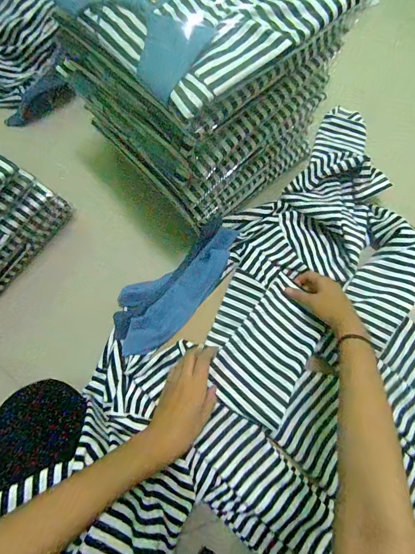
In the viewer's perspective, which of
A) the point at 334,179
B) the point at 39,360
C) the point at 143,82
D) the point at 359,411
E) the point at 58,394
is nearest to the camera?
the point at 143,82

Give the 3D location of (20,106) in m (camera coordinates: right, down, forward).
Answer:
(-0.373, -0.343, 0.606)

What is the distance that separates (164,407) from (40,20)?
717 millimetres

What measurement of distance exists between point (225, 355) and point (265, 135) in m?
0.313

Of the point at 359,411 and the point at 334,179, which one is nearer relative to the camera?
the point at 359,411

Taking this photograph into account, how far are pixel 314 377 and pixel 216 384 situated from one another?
0.459 ft

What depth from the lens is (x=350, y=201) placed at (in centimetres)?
52.0

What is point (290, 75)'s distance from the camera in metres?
0.341

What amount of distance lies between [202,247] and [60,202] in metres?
0.239

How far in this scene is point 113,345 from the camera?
0.502m

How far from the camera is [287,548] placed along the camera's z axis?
1.459 ft

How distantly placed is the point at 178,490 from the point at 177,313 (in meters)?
0.214

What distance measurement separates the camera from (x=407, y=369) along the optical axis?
0.474 m

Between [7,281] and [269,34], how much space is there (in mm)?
516

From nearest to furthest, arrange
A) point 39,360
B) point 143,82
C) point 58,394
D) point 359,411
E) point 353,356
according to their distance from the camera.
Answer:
point 143,82 < point 359,411 < point 353,356 < point 58,394 < point 39,360

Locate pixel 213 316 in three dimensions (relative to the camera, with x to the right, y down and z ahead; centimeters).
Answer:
(1.1, 5.5, 48.2)

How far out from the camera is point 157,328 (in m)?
0.485

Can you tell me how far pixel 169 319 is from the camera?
48.8cm

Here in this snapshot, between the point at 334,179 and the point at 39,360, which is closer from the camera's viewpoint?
the point at 334,179

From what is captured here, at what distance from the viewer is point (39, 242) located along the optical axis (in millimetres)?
527

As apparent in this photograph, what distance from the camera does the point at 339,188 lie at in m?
0.523

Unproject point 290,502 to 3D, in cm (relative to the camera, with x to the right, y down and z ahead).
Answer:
(10.7, 28.0, 44.2)

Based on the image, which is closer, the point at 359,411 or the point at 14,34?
the point at 359,411
